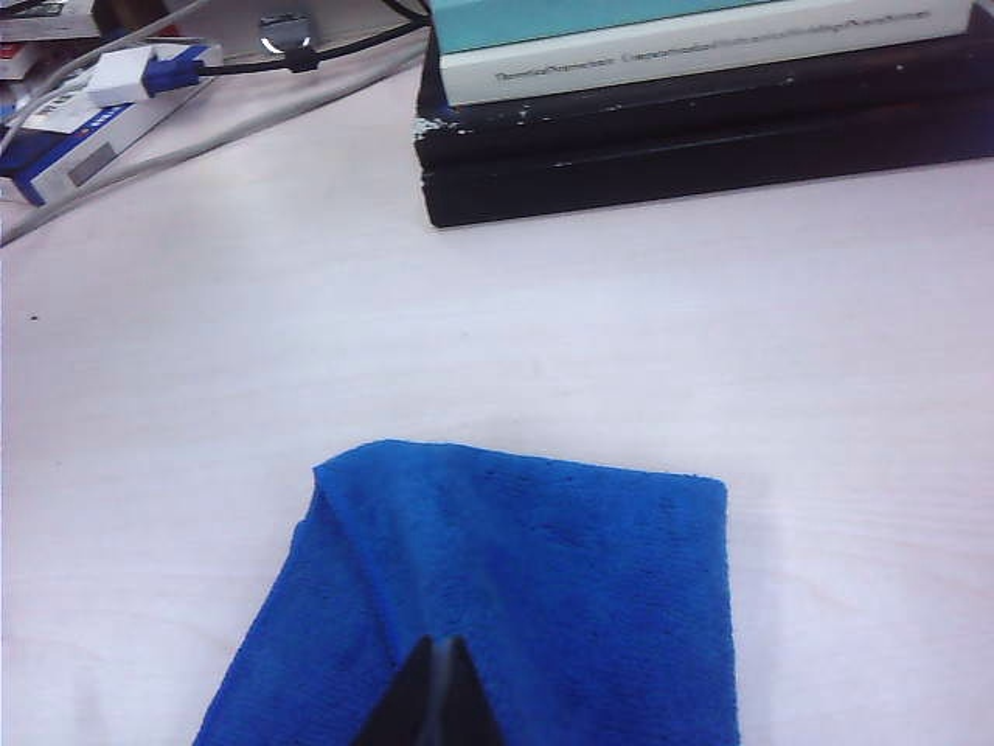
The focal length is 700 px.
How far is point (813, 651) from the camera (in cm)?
21.1
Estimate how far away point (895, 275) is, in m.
0.307
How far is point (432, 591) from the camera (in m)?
0.200
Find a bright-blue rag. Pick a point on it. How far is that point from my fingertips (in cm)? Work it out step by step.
Where the fingertips would meet: pixel (439, 646), depth ≈ 9.6 cm
Bright-blue rag: pixel (578, 575), depth ≈ 21.5 cm
Ahead = object depth − fingertip depth = 21.5 − 9.6 = 11.9 cm
Right of the fingertips ≈ 3.1 cm
Down from the fingertips ≈ 2.5 cm
Straight-line distance = √(ahead² + right² + down²) = √(11.9² + 3.1² + 2.5²) = 12.5 cm
